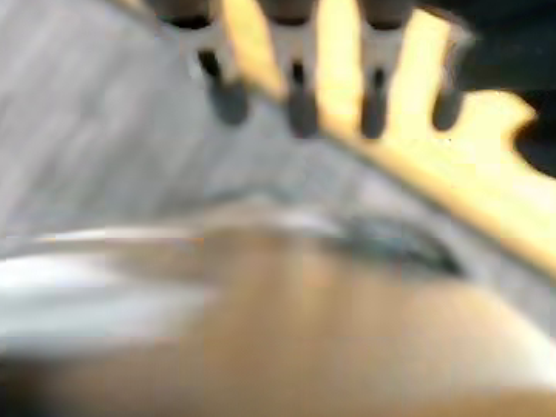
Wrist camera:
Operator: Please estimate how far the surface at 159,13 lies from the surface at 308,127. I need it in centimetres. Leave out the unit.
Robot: 7.6
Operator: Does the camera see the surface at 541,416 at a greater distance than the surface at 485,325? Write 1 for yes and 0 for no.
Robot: 0
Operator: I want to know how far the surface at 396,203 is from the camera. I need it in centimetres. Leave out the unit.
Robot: 58.1
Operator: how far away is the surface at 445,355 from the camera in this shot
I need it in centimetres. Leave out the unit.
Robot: 11.4
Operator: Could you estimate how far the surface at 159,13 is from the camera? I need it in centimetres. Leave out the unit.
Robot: 11.8
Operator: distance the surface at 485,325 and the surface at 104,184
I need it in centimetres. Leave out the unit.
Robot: 47.2
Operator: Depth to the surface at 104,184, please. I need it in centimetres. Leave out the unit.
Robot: 52.7
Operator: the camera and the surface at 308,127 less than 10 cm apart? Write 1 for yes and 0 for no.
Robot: 0
